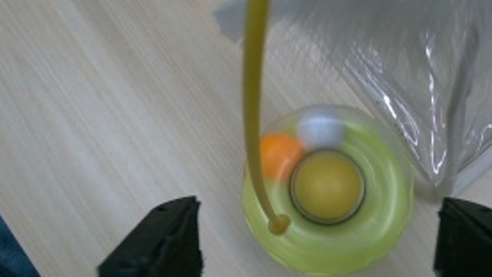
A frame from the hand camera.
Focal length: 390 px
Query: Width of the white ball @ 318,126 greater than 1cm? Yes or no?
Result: Yes.
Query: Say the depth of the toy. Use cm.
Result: ~18.0cm.
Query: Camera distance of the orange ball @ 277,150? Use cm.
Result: ~18.9cm.
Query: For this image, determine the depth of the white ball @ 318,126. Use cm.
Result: ~18.9cm.
